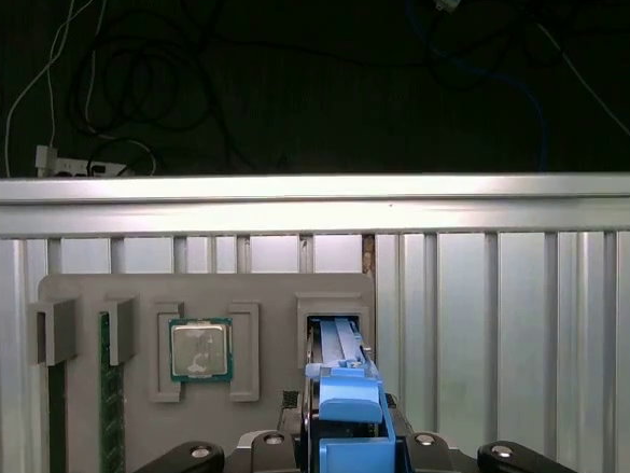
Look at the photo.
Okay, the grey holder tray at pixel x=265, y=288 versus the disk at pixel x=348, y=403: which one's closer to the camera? disk
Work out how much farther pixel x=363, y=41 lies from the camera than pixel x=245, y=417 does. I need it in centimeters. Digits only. 84.1
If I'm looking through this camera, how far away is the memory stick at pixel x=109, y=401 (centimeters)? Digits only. 24.4
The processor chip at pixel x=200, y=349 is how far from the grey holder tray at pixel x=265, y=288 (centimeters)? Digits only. 5.2
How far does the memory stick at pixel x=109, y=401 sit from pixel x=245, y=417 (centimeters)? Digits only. 7.9
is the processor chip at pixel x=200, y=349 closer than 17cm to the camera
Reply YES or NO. NO
